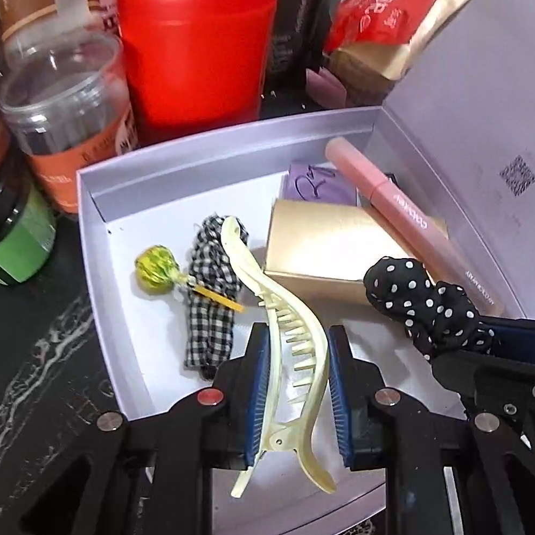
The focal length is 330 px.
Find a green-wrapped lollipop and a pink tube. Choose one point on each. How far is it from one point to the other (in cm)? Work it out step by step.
Green-wrapped lollipop: at (157, 269), depth ≈ 17.6 cm
Pink tube: at (399, 212), depth ≈ 16.2 cm
Difference across the image ≈ 13.5 cm
Depth difference = 17.6 − 16.2 = 1.4 cm
Total distance = √(difference across the image² + depth difference²) = √(13.5² + 1.4²) = 13.6 cm
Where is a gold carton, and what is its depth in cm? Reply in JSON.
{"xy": [324, 255], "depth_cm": 16.4}
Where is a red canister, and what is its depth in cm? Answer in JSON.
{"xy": [194, 40], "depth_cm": 14.9}
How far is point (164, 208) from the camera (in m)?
0.22
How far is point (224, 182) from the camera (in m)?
0.23
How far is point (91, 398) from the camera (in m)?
0.16
